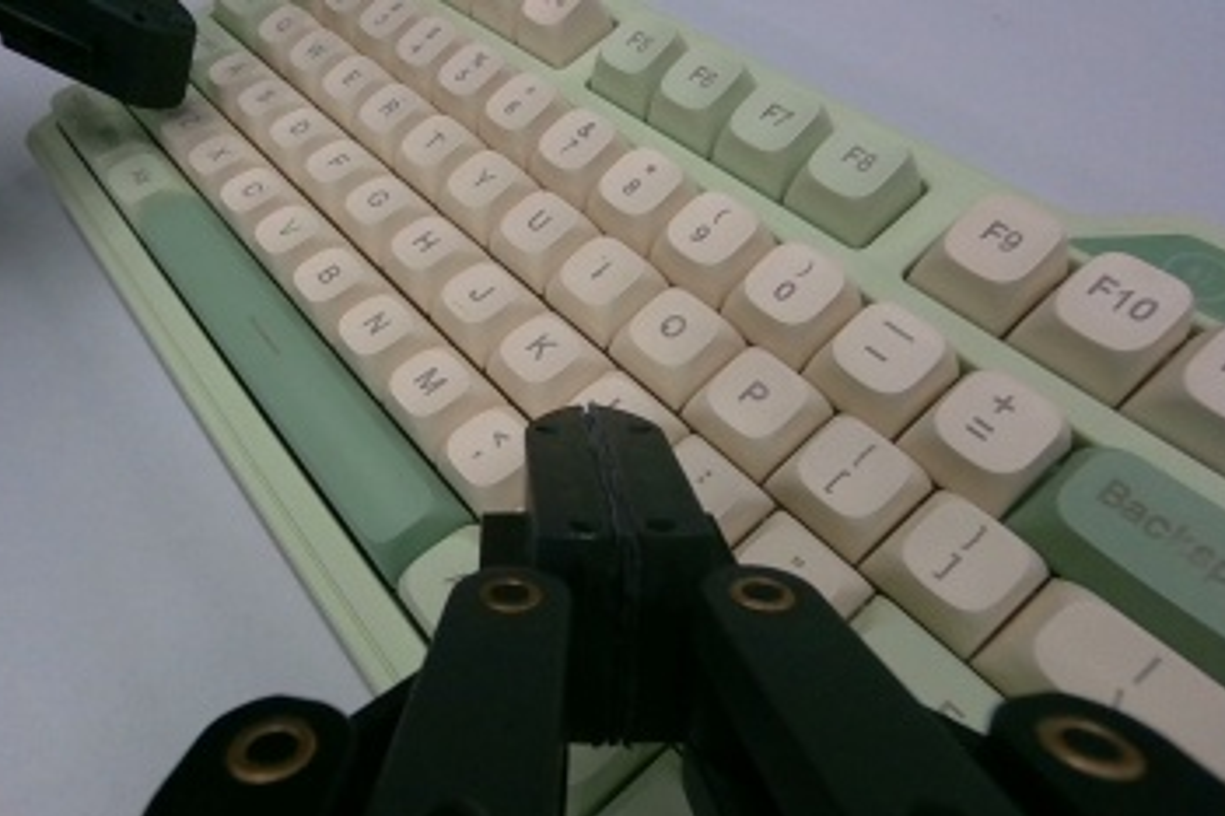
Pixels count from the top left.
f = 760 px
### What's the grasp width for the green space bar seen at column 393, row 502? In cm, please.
1.7cm.

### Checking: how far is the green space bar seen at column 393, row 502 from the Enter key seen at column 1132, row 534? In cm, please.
10.6cm.

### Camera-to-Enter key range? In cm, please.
9.9cm.

